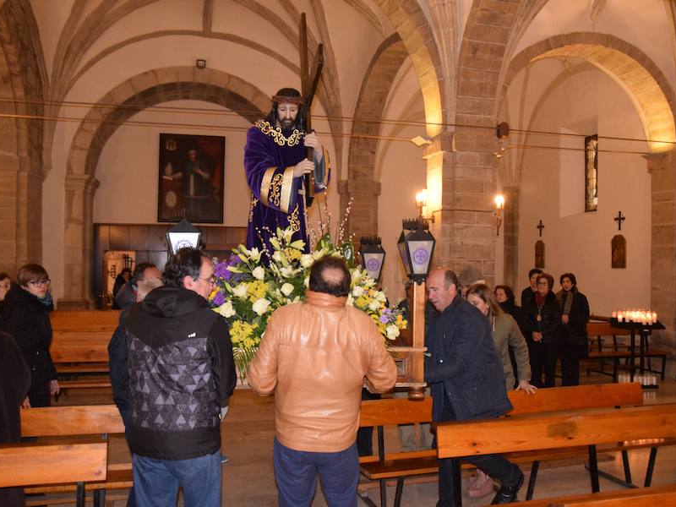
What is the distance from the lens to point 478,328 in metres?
4.05

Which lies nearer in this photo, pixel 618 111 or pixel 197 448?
pixel 197 448

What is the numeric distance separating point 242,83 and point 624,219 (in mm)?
9053

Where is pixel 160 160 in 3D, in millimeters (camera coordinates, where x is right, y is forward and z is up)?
(-4835, 17788, 2515)

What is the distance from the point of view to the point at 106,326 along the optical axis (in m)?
10.1

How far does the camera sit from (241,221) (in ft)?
60.2

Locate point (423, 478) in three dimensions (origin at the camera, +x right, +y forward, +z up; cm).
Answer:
(65, 495, -171)

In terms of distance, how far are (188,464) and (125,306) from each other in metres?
3.04

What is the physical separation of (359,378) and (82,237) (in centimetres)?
1362

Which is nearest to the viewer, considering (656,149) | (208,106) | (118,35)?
(656,149)

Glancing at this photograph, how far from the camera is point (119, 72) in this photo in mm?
14961

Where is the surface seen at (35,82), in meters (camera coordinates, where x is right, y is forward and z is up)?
(-6.18, 13.42, 3.50)

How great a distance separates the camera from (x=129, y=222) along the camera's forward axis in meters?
17.6

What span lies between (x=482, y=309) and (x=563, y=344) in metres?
3.85

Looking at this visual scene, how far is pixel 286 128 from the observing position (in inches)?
177

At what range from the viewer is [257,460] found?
19.2 ft

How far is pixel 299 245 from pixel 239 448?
10.7 feet

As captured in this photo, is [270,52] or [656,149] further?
[270,52]

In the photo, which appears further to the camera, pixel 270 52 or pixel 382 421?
pixel 270 52

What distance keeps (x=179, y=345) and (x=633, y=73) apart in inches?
444

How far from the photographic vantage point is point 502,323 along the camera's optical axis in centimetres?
578

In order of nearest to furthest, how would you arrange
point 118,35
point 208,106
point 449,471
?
point 449,471, point 118,35, point 208,106

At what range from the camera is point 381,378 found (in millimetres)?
3067
